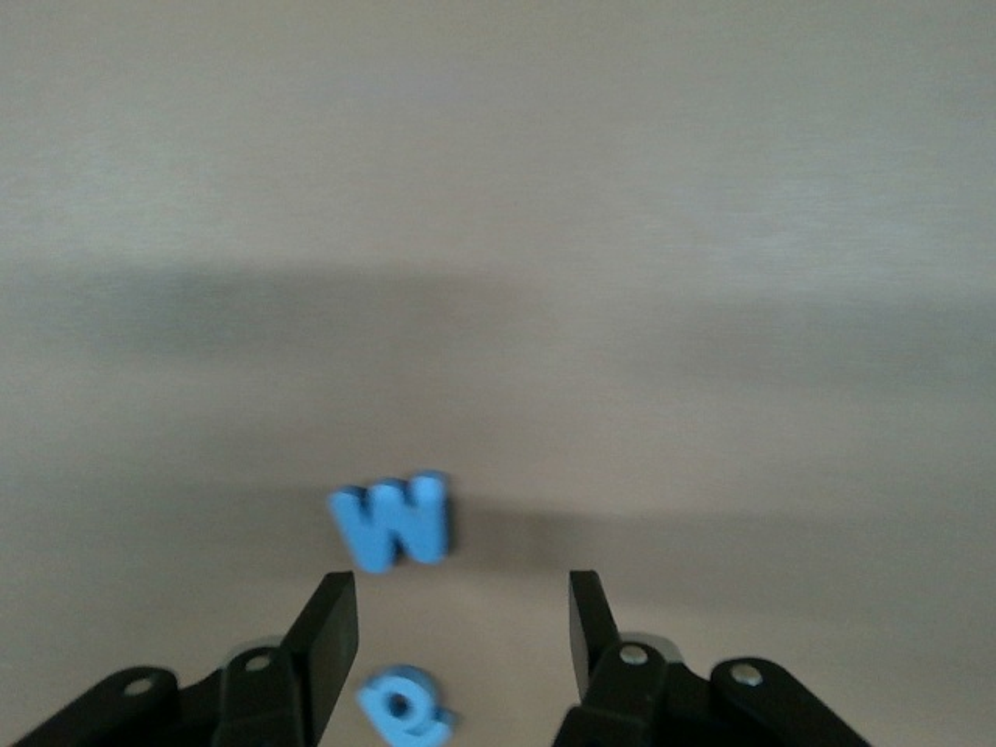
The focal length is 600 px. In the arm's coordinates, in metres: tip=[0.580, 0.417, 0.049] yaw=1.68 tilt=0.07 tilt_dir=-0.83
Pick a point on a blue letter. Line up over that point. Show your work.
Blue letter: pixel (385, 517)
Going straight down, the gripper lands at: (478, 519)
Offset right in the image ≈ -0.033 m
Offset up in the image ≈ 0.003 m
Image right, in the arm's axes = (cos(yaw), sin(yaw)) = (cos(1.68), sin(1.68)) = (-0.109, 0.994)
Image up, in the arm's axes = (-sin(yaw), cos(yaw)) = (-0.994, -0.109)
Move = offset right × image right + offset up × image up = -0.033 × (-0.109, 0.994) + 0.003 × (-0.994, -0.109) = (0.001, -0.033) m
New position = tip + move = (0.580, 0.417) + (0.001, -0.033) = (0.581, 0.384) m
Length of the move = √(0.001² + (-0.033)²) = 0.033 m
Lined up before moving (within 0.02 m)? 0.033 ≥ 0.02, so no
